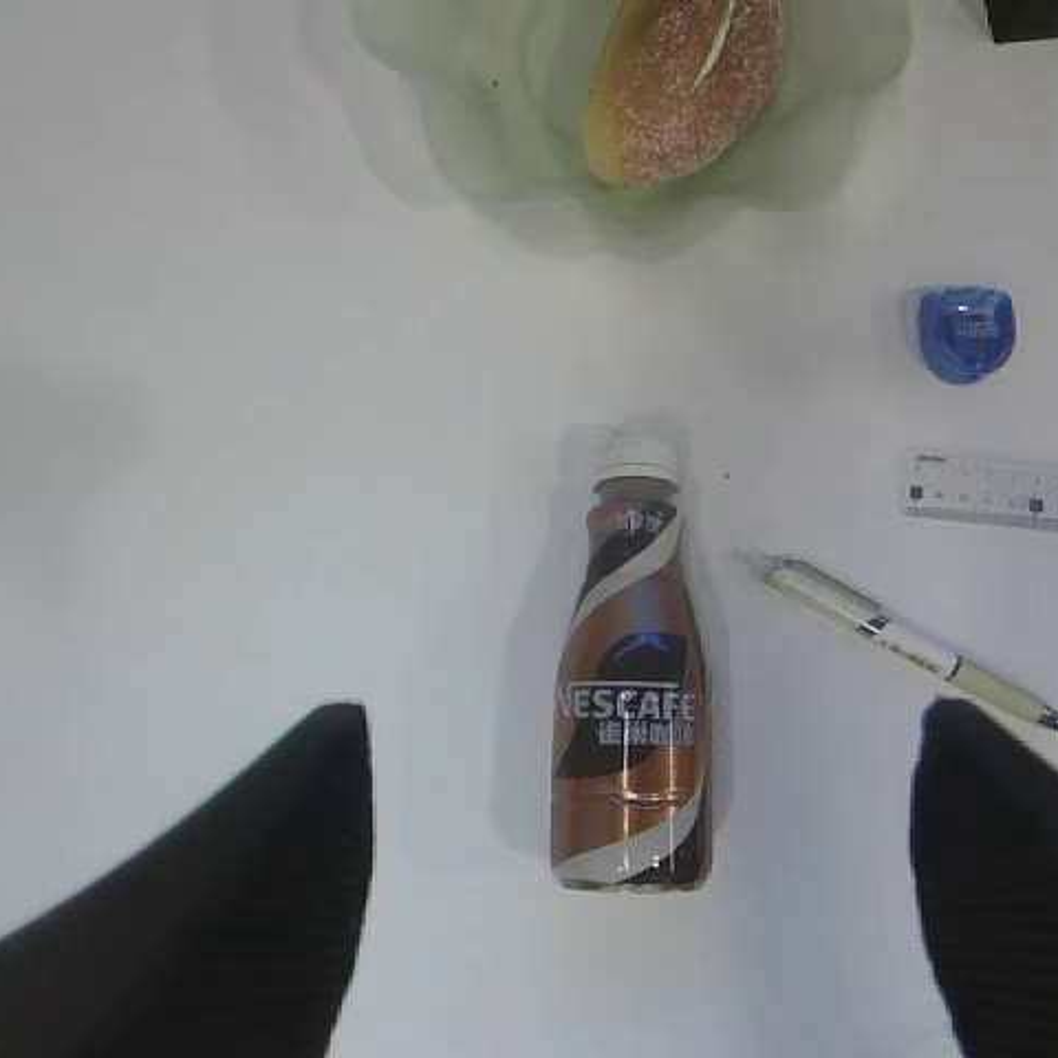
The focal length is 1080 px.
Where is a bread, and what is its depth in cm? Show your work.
Pixel: (691, 67)
Edge pixels: (591, 93), (770, 93)
Span in pixels = 770 - 591 = 179 px
Real span ≈ 7.2 cm
Distance = focal length × real span / span in pixels = 1080 × 7.2 / 179 = 43.4 cm
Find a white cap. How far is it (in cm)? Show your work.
Pixel: (635, 452)
Edge pixels: (605, 456), (675, 458)
Span in pixels = √((675 - 605)² + (458 - 456)²) = 70 px
Real span ≈ 2.7 cm
Distance = focal length × real span / span in pixels = 1080 × 2.7 / 70 = 41.7 cm
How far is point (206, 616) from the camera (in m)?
0.421
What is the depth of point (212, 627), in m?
0.421
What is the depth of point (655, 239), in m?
0.466
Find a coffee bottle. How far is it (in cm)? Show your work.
Pixel: (631, 821)
Edge pixels: (631, 435), (631, 889)
Span in pixels = 889 - 435 = 454 px
Real span ≈ 16.3 cm
Distance = focal length × real span / span in pixels = 1080 × 16.3 / 454 = 38.8 cm
